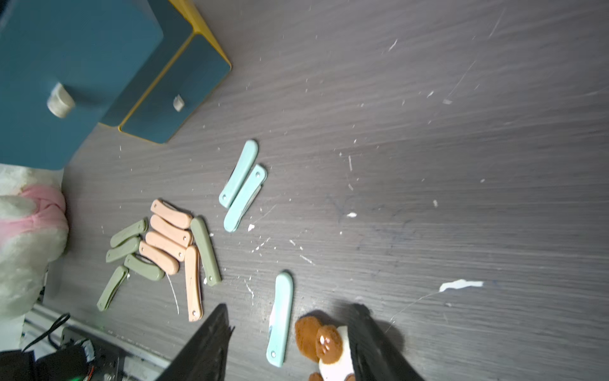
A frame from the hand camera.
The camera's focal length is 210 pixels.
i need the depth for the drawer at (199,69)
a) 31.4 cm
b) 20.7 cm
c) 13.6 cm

a)

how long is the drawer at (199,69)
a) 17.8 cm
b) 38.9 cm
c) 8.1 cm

a)

